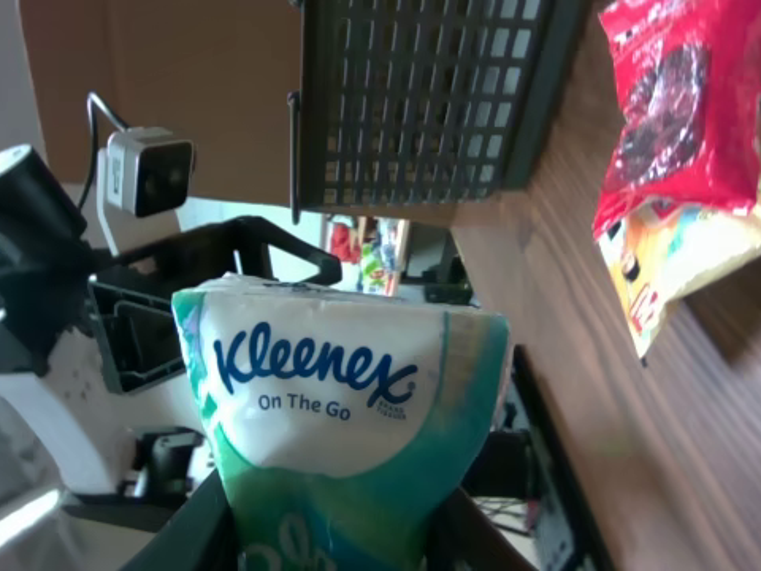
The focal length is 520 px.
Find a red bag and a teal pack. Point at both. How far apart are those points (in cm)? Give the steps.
Red bag: pixel (692, 46), depth: about 26.2 cm
Teal pack: pixel (346, 379), depth: about 7.3 cm
Difference across the image: about 22.8 cm
Depth difference = 26.2 - 7.3 = 18.9 cm
Straight-line distance = sqrt(difference across the image^2 + depth difference^2) = sqrt(22.8^2 + 18.9^2) = 29.6 cm
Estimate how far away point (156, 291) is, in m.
0.244
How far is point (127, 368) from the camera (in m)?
0.256
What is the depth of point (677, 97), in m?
0.268
